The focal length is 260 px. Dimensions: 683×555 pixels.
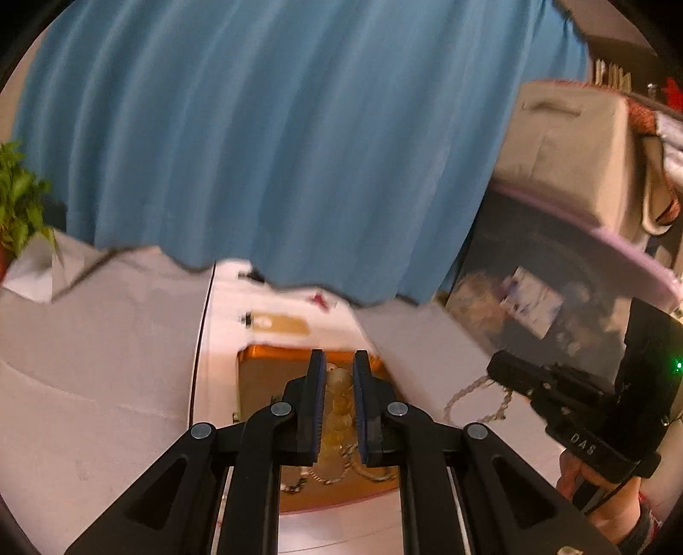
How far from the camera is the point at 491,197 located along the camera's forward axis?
0.63 m

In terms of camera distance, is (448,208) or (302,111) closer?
(302,111)

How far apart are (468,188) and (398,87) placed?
0.31m

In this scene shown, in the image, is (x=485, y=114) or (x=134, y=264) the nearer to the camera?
(x=134, y=264)

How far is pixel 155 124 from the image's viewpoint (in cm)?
34.5

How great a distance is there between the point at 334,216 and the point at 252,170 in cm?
20.0

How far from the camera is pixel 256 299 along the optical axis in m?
0.53

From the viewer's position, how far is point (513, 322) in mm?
558

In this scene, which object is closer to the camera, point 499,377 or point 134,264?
point 499,377

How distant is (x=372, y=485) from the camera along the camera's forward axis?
0.816 feet

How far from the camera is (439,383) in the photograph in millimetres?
469

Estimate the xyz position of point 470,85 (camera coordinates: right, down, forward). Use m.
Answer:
(0.322, -0.500, 0.439)

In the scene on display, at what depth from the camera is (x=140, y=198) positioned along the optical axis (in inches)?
16.35

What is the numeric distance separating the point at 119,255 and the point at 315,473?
607mm

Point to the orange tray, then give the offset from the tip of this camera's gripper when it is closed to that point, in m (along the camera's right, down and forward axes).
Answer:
(265, 372), offset (-0.110, 0.089, 0.239)

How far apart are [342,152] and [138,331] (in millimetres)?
481

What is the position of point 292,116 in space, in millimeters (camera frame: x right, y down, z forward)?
(-94, -346, 439)

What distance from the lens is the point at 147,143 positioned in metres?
0.35
